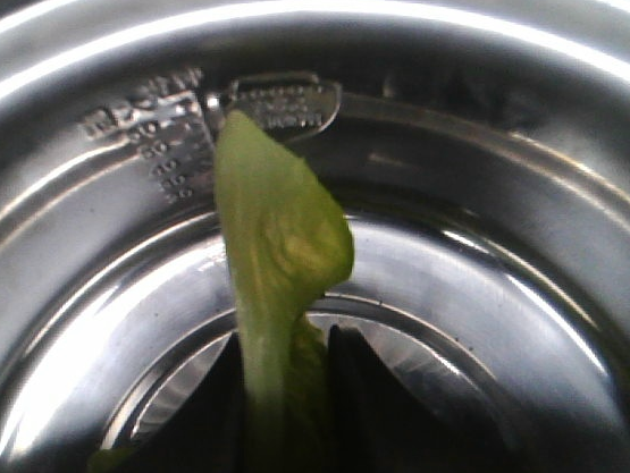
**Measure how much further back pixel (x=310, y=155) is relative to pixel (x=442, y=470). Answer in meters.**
0.055m

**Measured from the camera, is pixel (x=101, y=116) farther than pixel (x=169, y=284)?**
No

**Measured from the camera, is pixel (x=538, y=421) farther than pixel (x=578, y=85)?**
Yes

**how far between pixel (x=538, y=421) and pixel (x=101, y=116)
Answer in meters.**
0.114m

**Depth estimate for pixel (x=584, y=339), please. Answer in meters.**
0.132m

